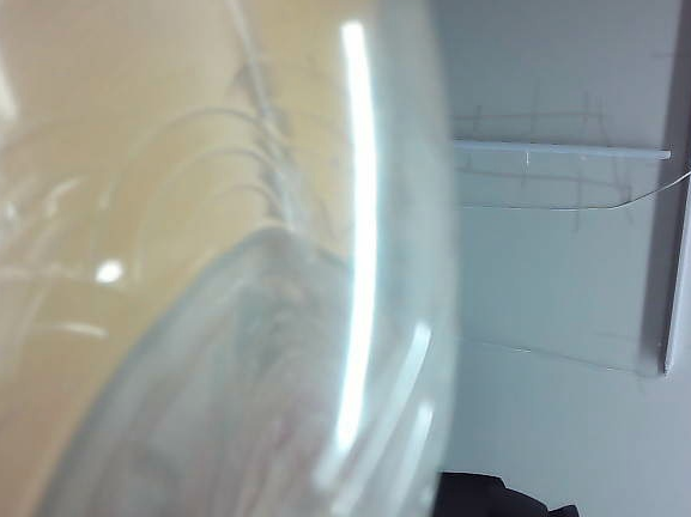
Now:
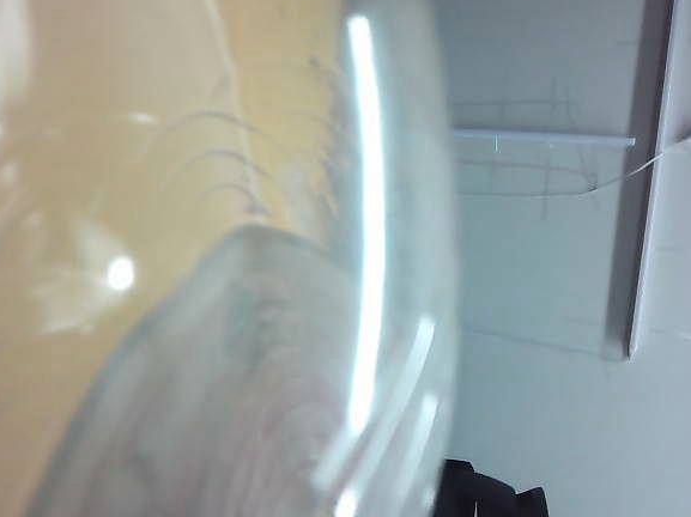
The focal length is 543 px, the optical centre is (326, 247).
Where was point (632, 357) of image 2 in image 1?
[669, 374]
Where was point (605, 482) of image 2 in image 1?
[639, 503]
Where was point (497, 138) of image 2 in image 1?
[528, 150]
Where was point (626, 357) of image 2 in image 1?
[662, 374]
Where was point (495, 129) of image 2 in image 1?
[525, 142]
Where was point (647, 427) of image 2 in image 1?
[683, 447]
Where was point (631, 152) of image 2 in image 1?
[667, 165]
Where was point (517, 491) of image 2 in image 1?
[549, 508]
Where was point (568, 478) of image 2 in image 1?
[601, 497]
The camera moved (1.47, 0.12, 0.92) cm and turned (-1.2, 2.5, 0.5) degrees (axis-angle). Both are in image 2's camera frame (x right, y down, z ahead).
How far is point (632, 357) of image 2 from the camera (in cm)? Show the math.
In image 1: (669, 374)
Lens distortion: small
With the camera's turn undone = (669, 374) rotated by (1.2, -2.5, -0.5) degrees = (636, 356)
Shift in x = 636 − 632 = 4 px, too small to triangulate
Depth ≈ 163.8 cm
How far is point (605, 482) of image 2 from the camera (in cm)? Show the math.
In image 1: (639, 503)
Lens distortion: small
With the camera's turn undone = (639, 503) rotated by (1.2, -2.5, -0.5) degrees = (608, 481)
Shift in x = 608 − 605 = 3 px, too small to triangulate
Depth ≈ 167.5 cm
